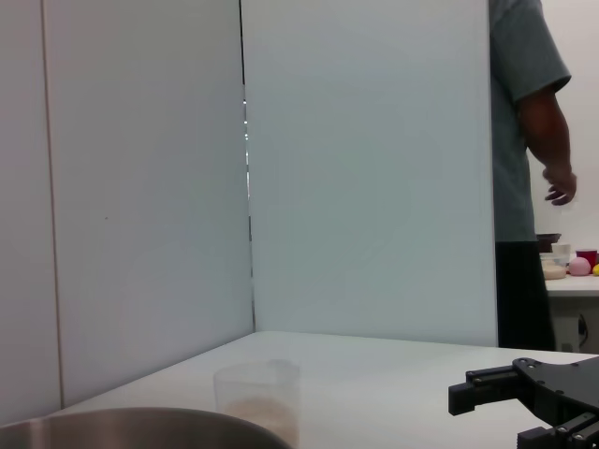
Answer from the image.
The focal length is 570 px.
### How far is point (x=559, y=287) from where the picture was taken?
Approximately 65 in

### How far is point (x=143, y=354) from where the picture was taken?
Approximately 29 in

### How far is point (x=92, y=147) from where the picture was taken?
Approximately 27 in

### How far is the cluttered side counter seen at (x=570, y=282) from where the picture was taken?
Approximately 68 in

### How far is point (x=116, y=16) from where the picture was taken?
Approximately 28 in

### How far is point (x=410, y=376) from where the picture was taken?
Approximately 27 in

